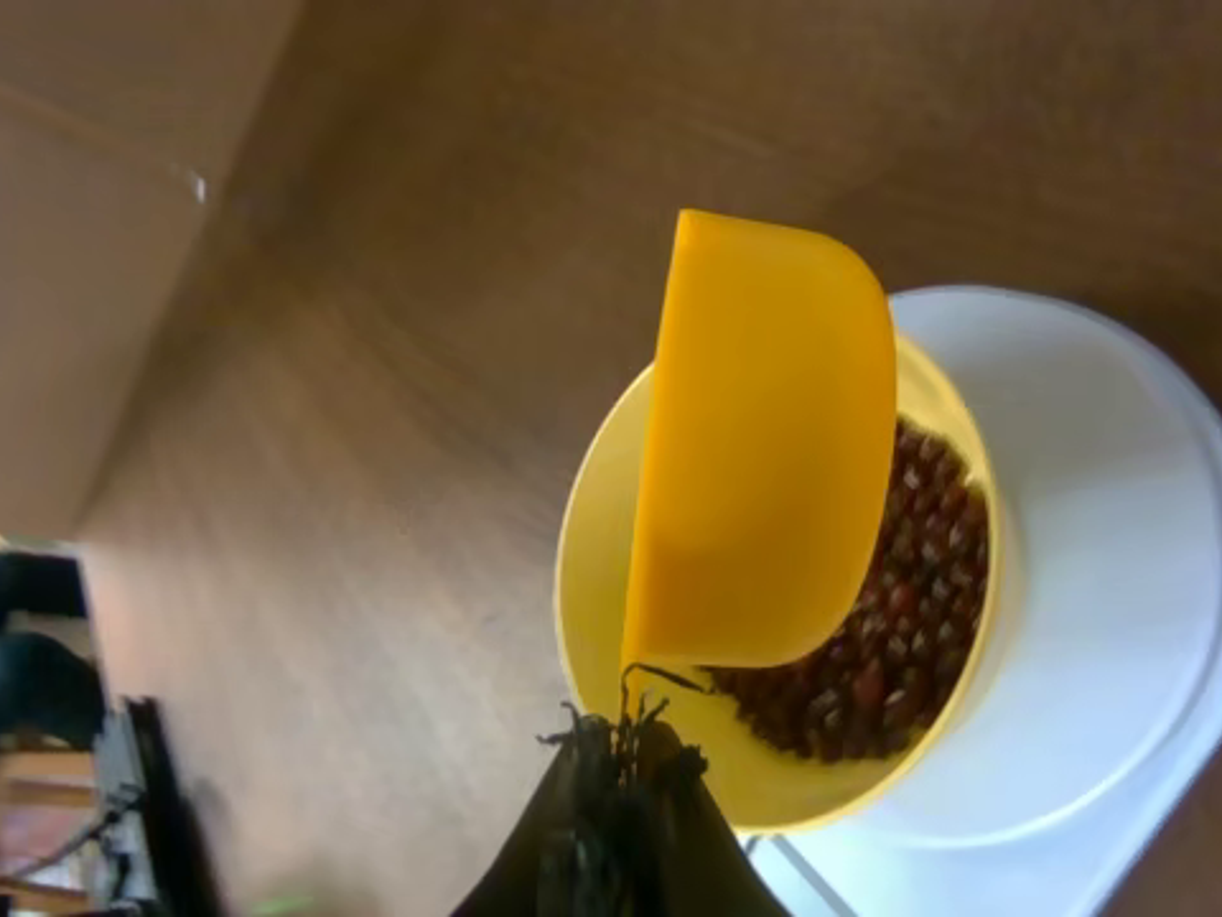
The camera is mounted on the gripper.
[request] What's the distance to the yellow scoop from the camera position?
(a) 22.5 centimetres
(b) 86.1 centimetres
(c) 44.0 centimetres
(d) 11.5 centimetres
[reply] (d)
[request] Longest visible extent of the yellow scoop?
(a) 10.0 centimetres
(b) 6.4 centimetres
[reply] (b)
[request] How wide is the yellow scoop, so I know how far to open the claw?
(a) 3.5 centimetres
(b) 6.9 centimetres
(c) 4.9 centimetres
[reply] (a)
